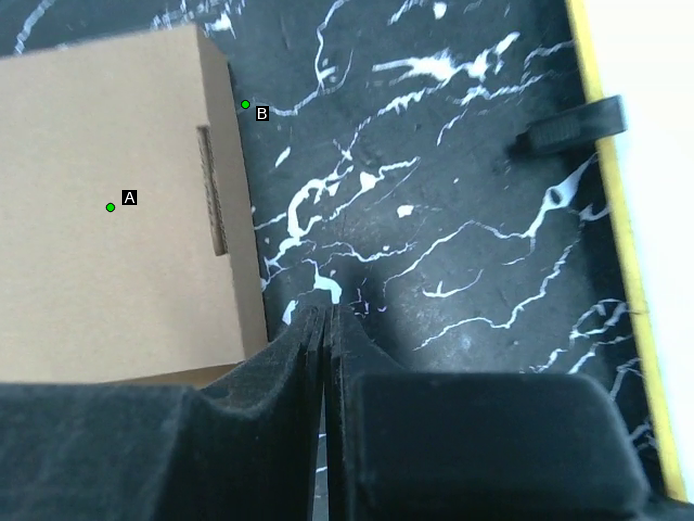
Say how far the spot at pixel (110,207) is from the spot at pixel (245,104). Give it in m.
0.074
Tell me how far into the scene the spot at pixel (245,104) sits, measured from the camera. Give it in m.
0.192
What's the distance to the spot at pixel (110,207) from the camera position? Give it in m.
0.161
